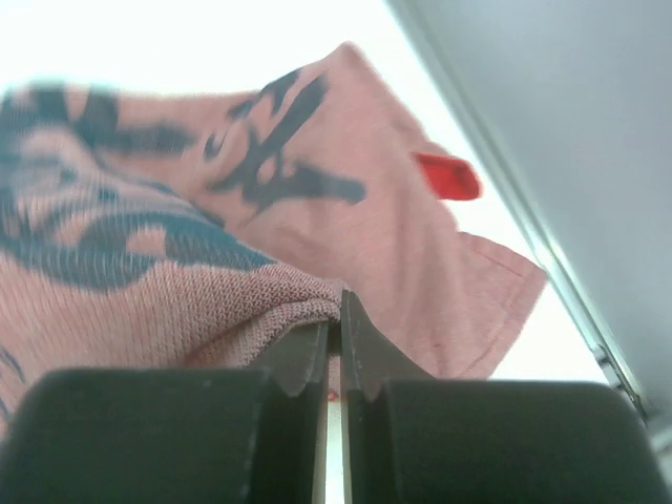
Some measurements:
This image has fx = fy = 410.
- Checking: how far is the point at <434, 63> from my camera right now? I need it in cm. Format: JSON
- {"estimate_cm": 50.3}
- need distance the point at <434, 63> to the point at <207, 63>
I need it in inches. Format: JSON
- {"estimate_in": 10.7}
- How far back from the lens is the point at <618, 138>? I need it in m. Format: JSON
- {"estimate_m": 0.353}
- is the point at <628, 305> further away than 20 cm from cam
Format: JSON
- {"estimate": true}
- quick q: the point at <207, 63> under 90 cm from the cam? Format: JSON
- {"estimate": true}
